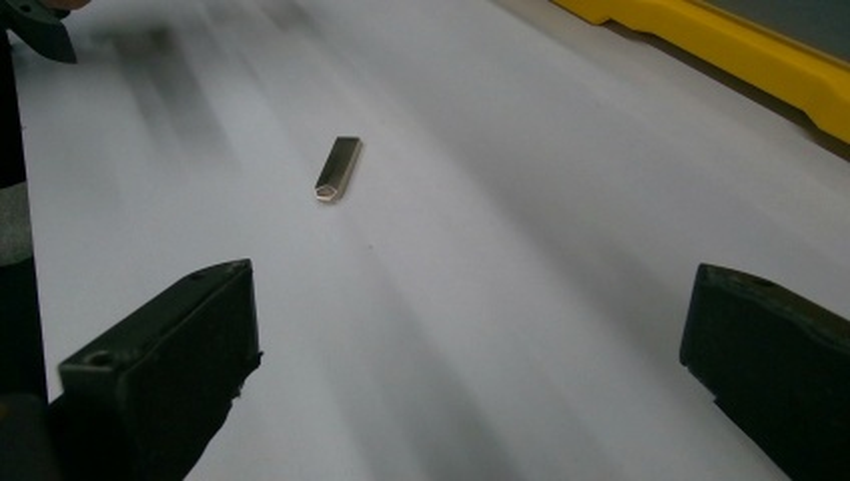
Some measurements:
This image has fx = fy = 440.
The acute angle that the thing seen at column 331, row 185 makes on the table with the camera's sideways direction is 76°.
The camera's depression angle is 55°.
